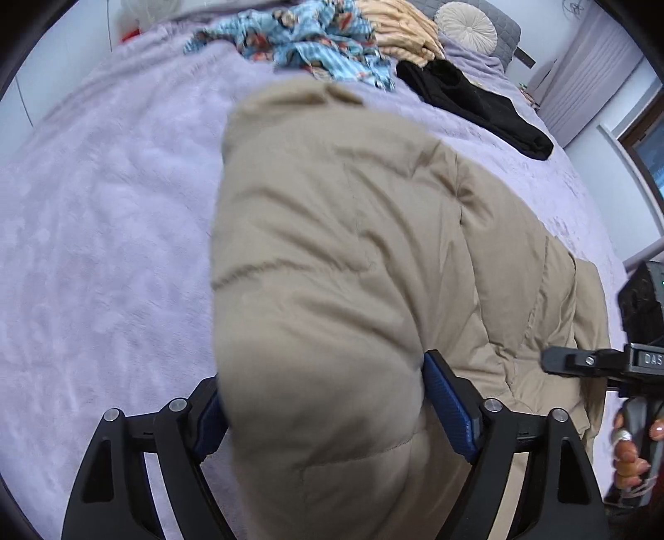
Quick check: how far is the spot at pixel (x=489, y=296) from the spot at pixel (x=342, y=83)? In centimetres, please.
40.5

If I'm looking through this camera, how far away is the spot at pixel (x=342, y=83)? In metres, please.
0.331

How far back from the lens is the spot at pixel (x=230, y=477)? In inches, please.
4.9

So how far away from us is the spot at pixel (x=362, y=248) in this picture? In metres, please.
0.092

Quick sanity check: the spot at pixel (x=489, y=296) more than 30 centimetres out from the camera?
Nope

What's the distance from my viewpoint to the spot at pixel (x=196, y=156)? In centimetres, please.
22.6

